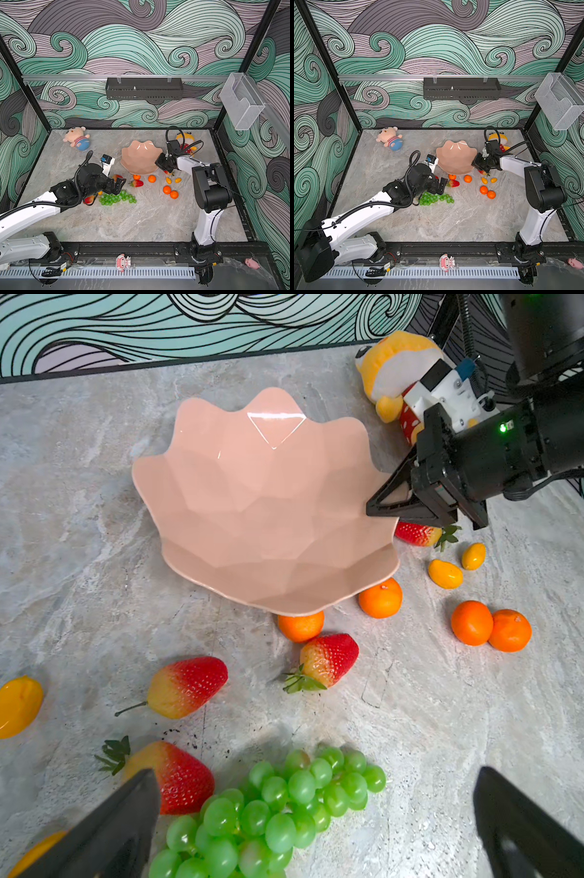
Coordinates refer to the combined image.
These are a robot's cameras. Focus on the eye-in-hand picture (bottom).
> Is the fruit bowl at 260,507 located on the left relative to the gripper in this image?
Yes.
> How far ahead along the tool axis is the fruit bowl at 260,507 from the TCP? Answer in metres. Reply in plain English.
Looking down the gripper's axis, the fingertips are behind the fruit bowl at 260,507 by 0.306 m.
